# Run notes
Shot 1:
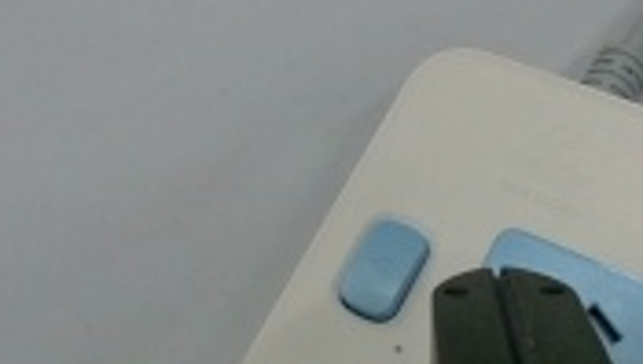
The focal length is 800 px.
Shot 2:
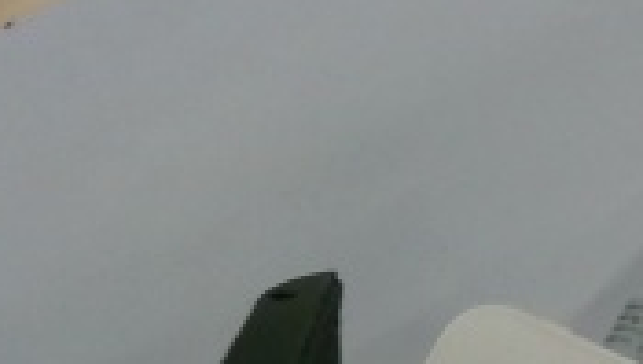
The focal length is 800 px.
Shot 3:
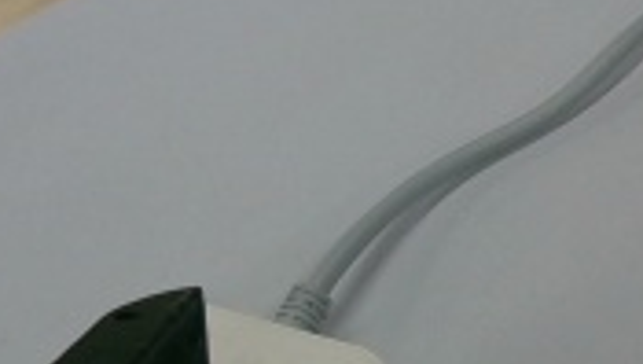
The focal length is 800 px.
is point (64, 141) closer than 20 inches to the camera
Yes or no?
yes
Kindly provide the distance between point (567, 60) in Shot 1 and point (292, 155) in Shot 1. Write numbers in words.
three inches
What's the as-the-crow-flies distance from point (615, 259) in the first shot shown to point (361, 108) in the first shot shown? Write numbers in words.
three inches
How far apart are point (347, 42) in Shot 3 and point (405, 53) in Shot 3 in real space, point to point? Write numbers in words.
one inch
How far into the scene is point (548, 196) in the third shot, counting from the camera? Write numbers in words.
ten inches
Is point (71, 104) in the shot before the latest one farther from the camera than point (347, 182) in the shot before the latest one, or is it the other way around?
point (71, 104) in the shot before the latest one
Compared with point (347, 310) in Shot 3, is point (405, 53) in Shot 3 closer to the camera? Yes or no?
no
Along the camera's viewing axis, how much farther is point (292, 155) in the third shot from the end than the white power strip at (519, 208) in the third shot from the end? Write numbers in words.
two inches
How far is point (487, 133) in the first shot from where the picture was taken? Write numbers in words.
six inches
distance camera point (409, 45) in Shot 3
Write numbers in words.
twelve inches
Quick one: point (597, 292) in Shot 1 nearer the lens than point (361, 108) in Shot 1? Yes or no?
yes
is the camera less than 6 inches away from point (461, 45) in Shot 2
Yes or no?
no
